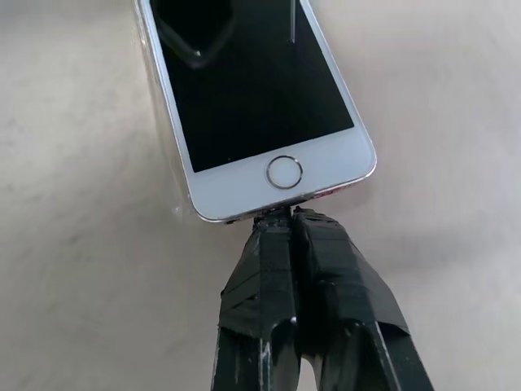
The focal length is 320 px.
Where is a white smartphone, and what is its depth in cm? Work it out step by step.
Location: (269, 132)
Edge pixels: (169, 117), (334, 62)
Apparent span = sqrt((334 - 169)^2 + (117 - 62)^2) = 174 px
Actual span: about 5.9 cm
Depth = focal length * actual span / apparent span = 320 * 5.9 / 174 = 10.9 cm
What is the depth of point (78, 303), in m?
0.099
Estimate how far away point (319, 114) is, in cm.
10.4
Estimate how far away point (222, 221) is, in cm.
9.4
